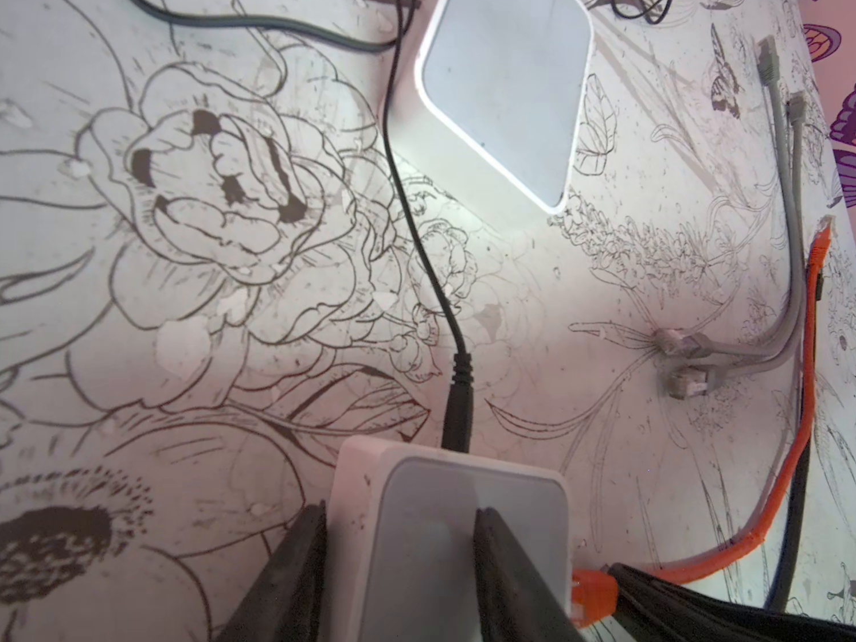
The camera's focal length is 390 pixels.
- If the plug were moved to the other side of the switch, which way would it travel in the picture, left or right? Answer in JSON.
- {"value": "left"}
- If the camera image is displayed rotated a half-turn, which side, left or right, would the plug be on relative to the black power lead? Answer in JSON.
- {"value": "left"}
- With a dark bar growing down from the image's top, would the switch stay uncovered longer than the black power lead? Answer in JSON.
- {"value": "yes"}
